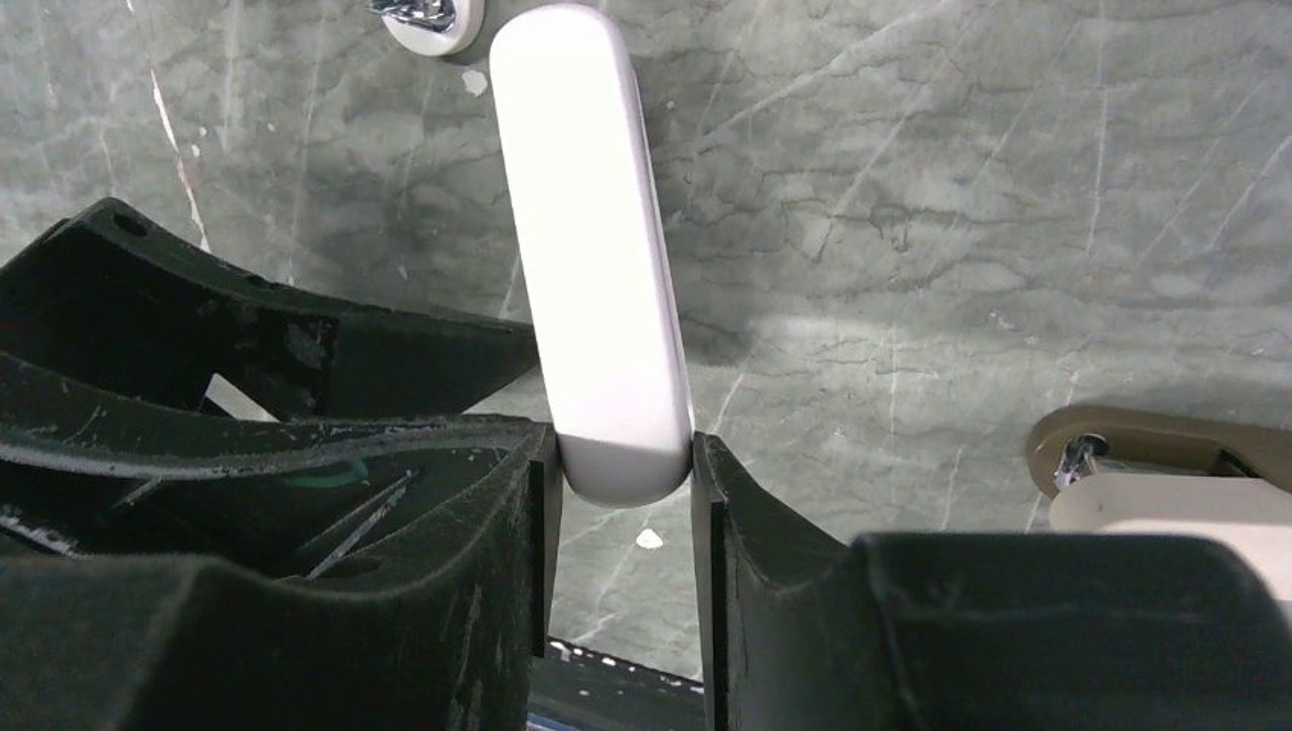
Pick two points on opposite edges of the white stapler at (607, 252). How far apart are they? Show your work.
Actual size ≈ 2.9 cm
Endpoints: (523, 268), (664, 243)
Size in the image = √((664 - 523)² + (268 - 243)²) = 143 px
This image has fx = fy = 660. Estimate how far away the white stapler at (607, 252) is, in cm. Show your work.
Distance from the camera = focal length × actual size / size in the image = 660 × 2.9 / 143 = 13.4 cm
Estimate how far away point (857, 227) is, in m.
0.166
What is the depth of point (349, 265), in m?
0.222
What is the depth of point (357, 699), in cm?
5.4
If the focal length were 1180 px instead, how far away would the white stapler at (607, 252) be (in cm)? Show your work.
Distance from the camera = focal length × actual size / size in the image = 1180 × 2.9 / 143 = 23.9 cm
